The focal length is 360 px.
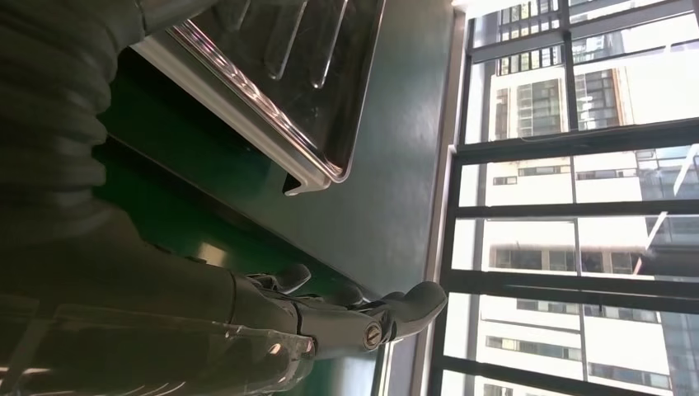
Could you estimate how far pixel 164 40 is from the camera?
182 millimetres

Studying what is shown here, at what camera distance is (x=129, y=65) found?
243 millimetres
